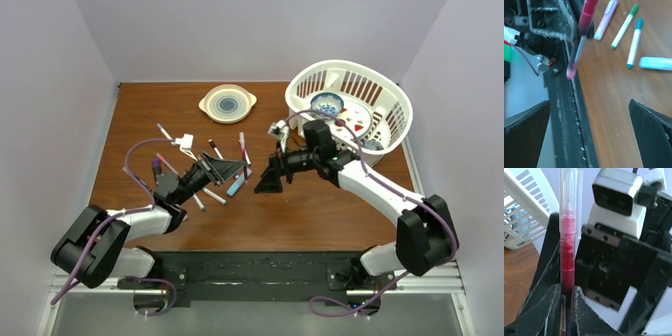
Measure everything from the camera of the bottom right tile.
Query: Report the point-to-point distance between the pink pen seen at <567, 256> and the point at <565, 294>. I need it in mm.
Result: Approximately 27 mm
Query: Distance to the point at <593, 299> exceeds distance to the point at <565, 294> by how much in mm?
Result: Approximately 118 mm
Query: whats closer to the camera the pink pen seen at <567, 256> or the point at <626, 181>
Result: The pink pen seen at <567, 256>
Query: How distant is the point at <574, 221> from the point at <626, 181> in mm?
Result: Approximately 87 mm
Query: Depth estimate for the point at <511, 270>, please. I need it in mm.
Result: Approximately 515 mm
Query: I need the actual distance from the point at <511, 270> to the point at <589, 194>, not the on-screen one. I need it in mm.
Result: Approximately 406 mm
